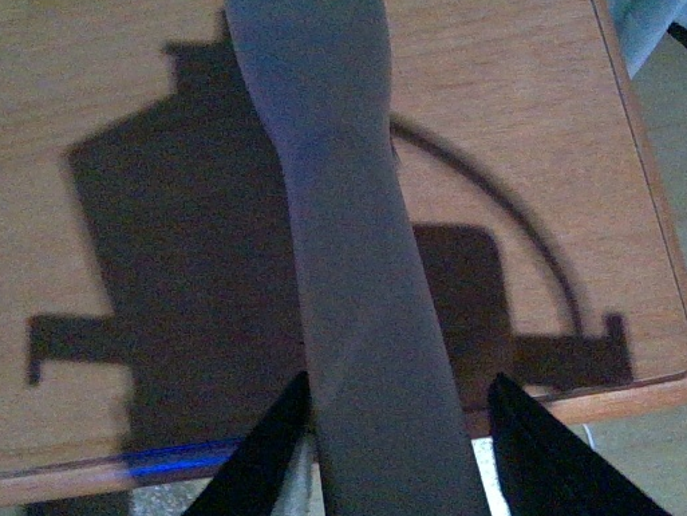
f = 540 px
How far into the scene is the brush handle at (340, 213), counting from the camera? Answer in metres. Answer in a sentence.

The range from the camera to the brush handle at (340, 213) is 0.101 metres.

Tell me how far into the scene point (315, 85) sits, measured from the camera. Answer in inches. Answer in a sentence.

Looking through the camera, point (315, 85) is about 4.7 inches away.

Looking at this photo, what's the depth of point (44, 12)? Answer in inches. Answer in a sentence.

Point (44, 12) lies at roughly 7.5 inches from the camera.

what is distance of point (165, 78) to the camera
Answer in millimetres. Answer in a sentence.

Point (165, 78) is at a depth of 178 millimetres.

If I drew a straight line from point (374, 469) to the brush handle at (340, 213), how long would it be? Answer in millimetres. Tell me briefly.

Straight-line distance, point (374, 469) to the brush handle at (340, 213): 46 millimetres.

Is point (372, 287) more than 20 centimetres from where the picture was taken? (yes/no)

no

